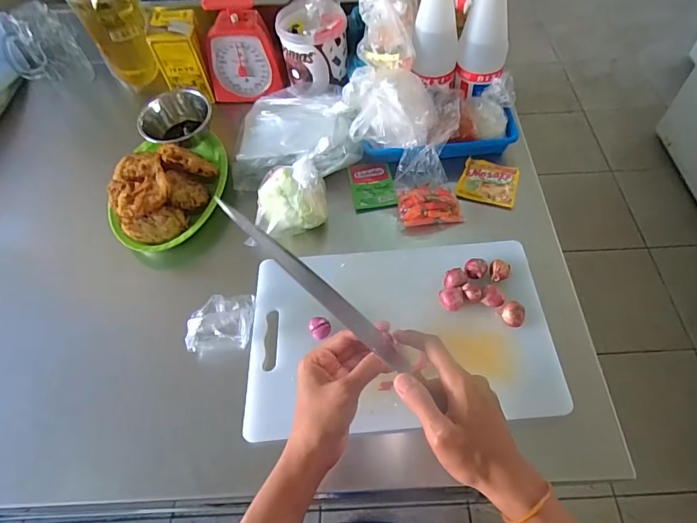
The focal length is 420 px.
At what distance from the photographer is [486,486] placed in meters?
0.292

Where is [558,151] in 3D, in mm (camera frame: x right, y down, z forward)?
(1021, -532, 1952)

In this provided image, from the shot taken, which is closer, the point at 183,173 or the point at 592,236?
the point at 183,173

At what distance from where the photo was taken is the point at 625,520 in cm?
103.5

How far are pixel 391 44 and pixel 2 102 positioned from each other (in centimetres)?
72.1

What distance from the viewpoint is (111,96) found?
3.014 ft

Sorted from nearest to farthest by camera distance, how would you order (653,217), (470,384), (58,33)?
(470,384)
(58,33)
(653,217)

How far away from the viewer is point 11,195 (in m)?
0.786

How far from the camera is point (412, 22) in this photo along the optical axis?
0.601 metres

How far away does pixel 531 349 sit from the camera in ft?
1.499

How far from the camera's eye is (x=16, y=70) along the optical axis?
83.0 centimetres

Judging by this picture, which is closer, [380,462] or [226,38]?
[380,462]

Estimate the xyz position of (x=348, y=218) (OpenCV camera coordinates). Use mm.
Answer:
(2, -65, 637)

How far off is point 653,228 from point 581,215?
0.873ft

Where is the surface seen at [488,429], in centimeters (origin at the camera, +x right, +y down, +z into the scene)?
(10.6, 12.7, 30.8)

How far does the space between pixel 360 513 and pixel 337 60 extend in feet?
3.621

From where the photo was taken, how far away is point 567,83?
83.19 inches

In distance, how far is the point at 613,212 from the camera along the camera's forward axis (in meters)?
1.632

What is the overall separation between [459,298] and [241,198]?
0.376 meters

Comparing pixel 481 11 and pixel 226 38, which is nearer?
pixel 481 11

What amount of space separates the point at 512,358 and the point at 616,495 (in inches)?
37.52

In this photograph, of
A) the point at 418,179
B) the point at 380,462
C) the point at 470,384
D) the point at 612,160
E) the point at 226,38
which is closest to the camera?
the point at 470,384

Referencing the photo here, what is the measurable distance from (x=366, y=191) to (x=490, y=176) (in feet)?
0.637
